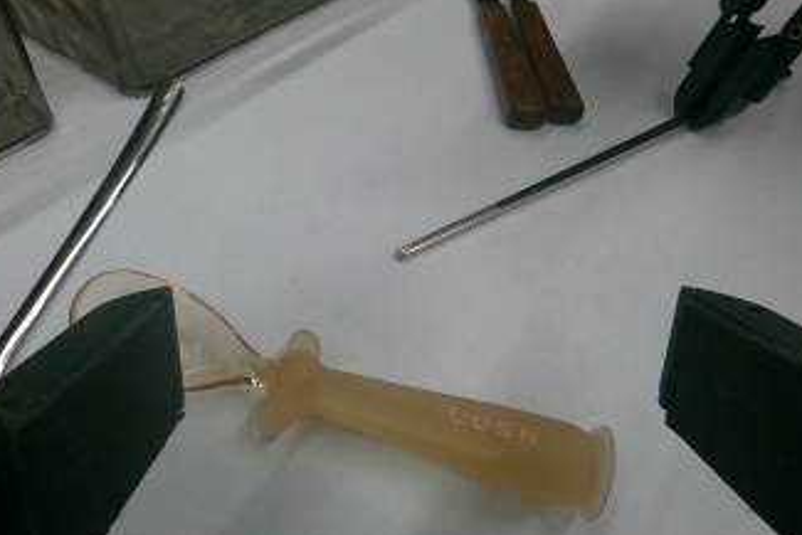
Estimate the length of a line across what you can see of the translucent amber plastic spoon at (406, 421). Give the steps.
Actual size ≈ 14.1 cm
Edge pixels: (73, 310), (609, 489)
Apparent size = √((609 - 73)² + (489 - 310)²) = 565 px
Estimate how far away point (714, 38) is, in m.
0.217
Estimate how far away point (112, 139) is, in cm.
19.2
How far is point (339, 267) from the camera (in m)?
0.166
